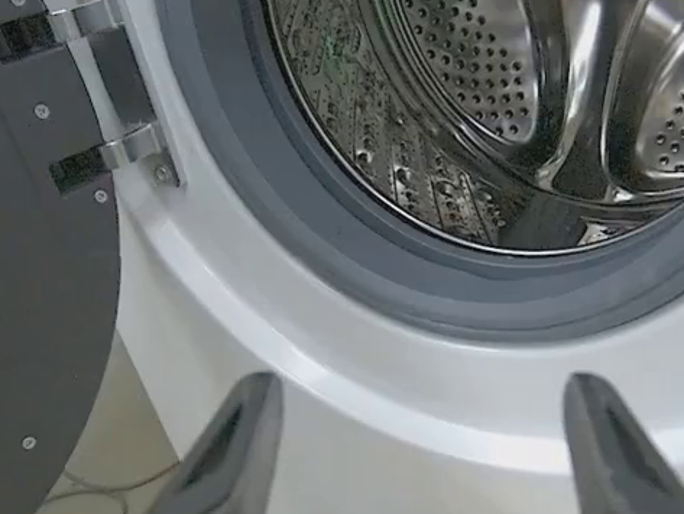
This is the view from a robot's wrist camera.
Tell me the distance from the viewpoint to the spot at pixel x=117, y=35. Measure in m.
Approximately 0.44 m.

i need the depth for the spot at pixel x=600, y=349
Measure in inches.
Approximately 14 in.

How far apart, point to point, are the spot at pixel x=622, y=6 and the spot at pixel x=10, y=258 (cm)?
Approximately 53 cm.

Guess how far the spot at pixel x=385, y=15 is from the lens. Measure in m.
Approximately 0.74 m.

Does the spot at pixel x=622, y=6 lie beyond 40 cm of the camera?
Yep.

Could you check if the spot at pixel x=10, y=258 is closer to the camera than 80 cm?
Yep.

